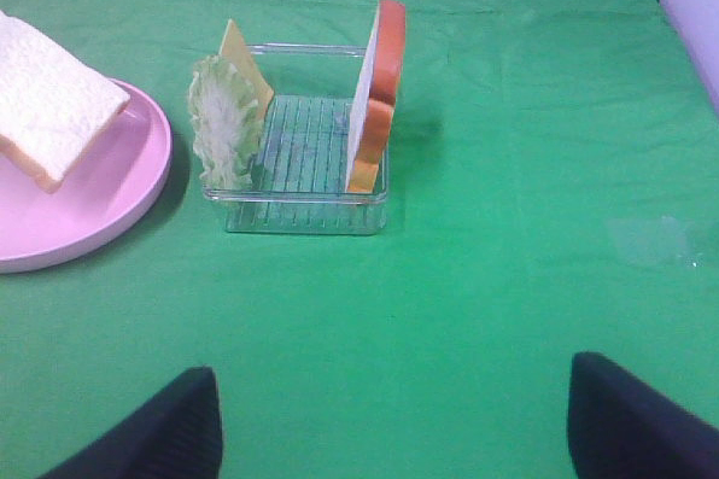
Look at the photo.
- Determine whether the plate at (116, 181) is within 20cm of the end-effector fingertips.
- No.
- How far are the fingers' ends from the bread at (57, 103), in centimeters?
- Distance from the claw tips to the bread at (57, 103) is estimated at 44.4cm.
